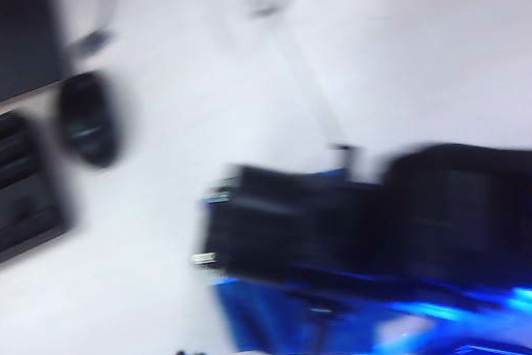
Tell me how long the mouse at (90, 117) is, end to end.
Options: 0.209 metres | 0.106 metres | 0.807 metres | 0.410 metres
0.106 metres
